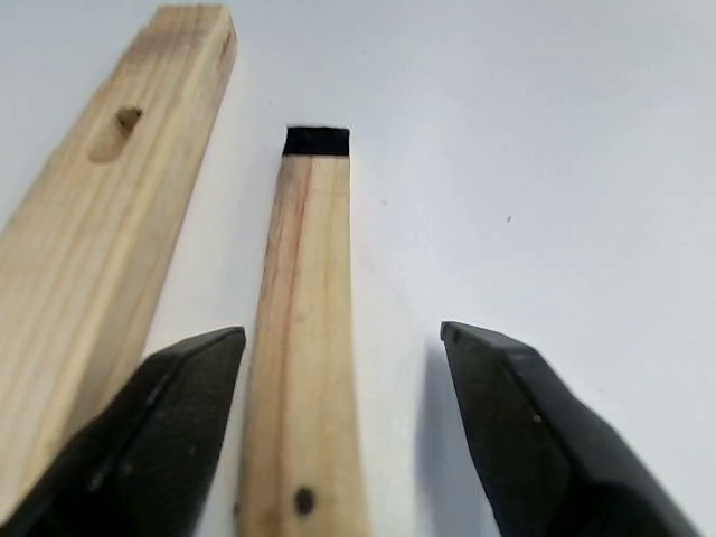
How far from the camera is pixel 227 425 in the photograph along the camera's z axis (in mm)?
89

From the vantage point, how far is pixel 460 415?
0.096 meters

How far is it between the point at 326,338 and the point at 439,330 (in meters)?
0.037

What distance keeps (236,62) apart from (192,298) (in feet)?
0.443

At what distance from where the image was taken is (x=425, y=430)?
94 millimetres

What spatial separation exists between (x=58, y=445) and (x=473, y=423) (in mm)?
92

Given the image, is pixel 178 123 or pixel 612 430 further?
pixel 178 123

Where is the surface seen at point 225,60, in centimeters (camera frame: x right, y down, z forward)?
(-6.1, -11.0, 16.1)

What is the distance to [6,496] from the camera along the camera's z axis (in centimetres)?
6.6

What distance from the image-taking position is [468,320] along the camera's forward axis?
0.360 feet

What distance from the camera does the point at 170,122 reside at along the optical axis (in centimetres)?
12.0

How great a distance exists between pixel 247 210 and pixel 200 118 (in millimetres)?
46

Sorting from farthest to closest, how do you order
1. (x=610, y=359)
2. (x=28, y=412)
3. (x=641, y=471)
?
(x=610, y=359)
(x=28, y=412)
(x=641, y=471)

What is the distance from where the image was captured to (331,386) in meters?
0.091

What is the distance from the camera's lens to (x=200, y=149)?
5.42 inches

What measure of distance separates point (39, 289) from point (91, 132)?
0.062 metres

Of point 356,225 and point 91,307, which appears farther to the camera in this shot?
point 356,225

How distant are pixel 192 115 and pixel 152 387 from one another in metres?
0.111

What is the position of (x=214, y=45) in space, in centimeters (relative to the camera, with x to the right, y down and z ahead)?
(-6.0, -10.8, 14.7)

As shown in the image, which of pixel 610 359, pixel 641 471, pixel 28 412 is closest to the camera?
pixel 641 471

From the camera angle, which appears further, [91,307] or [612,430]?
[91,307]

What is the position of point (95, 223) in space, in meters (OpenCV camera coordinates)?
(-0.075, -0.021, 0.099)

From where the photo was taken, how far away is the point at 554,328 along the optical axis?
0.353 feet
